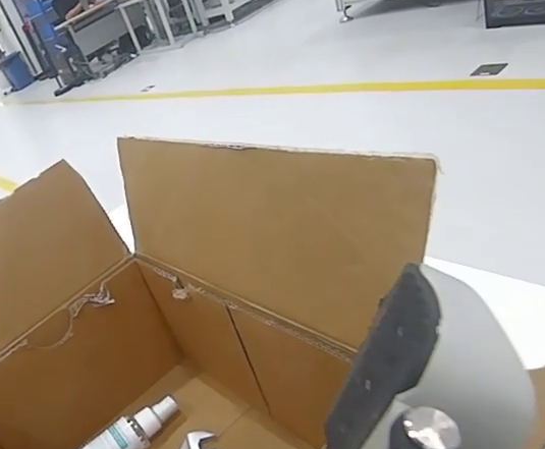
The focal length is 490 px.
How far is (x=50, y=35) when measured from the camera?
517.1 cm

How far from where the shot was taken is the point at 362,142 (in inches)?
93.16

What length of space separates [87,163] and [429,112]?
7.031 ft

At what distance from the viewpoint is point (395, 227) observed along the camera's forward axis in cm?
27.4

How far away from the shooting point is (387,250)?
28.1cm

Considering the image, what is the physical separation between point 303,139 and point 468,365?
2490 millimetres

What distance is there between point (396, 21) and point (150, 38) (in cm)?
293.5

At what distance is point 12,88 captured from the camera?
5.750 meters

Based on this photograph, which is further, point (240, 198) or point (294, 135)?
point (294, 135)

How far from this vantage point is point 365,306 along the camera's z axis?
0.301 meters

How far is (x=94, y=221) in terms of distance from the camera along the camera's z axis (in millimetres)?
464

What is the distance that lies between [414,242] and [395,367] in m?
0.180

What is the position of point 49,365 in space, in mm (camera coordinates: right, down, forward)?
(-220, 139, 438)

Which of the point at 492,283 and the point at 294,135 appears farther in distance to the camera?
the point at 294,135

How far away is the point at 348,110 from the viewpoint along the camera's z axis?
268.6 centimetres

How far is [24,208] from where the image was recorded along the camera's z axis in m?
0.424

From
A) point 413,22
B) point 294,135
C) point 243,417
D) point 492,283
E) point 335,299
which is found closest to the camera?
point 335,299

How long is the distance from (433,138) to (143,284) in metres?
1.946

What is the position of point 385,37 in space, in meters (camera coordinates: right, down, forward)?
(0.650, -1.133, 3.329)

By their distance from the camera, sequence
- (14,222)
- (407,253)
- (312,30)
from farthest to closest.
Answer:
1. (312,30)
2. (14,222)
3. (407,253)

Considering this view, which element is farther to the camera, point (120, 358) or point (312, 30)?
point (312, 30)

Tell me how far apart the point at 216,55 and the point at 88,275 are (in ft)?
13.831

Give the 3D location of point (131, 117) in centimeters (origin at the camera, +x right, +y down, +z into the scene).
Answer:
(-114.3, -85.4, 385.8)
